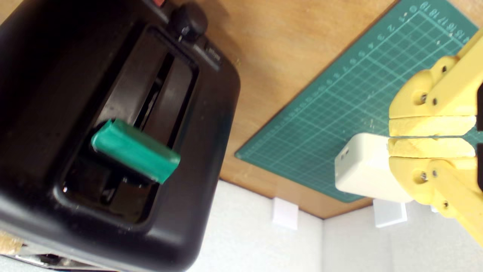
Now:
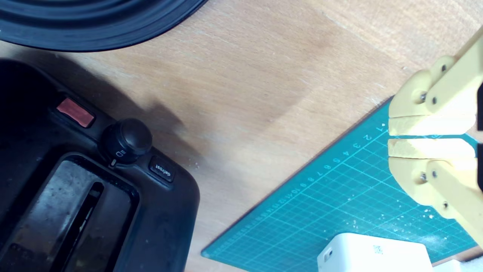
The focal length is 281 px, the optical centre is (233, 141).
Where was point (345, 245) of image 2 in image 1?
[361, 144]
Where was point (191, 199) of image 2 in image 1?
[234, 86]
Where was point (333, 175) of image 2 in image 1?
[357, 70]
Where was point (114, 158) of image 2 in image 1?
[181, 35]
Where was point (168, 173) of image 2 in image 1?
[218, 57]
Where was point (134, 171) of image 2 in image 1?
[194, 50]
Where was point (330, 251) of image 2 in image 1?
[347, 150]
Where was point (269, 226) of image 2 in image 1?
[296, 126]
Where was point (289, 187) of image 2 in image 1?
[317, 85]
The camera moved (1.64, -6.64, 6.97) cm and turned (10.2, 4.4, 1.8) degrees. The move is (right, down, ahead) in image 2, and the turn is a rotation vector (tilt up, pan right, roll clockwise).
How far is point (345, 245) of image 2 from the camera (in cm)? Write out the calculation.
In image 1: (361, 144)
Lens distortion: small
Without the rotation = (361, 144) rotated by (-10.2, -4.4, -1.8) degrees = (338, 190)
Disparity in y = 190 - 245 = -55 px
Pixels from centre = 190 - 141 = 49 px
Depth = (focal length * move down - pixels from centre * move ahead) / disparity = (281 * (-6.64) - 49 * 6.97) / (-55) = (-1865.84 - 341.53) / (-55) = -2207.37 / (-55) = 40.1 cm
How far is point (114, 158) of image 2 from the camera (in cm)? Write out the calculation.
In image 1: (181, 35)
Lens distortion: small
Without the rotation = (181, 35) rotated by (-10.2, -4.4, -1.8) degrees = (159, 90)
Disparity in y = 90 - 158 = -68 px
Pixels from centre = 90 - 141 = -51 px
Depth = (focal length * move down - pixels from centre * move ahead) / disparity = (281 * (-6.64) - (-51) * 6.97) / (-68) = (-1865.84 - (-355.47)) / (-68) = -1510.37 / (-68) = 22.2 cm
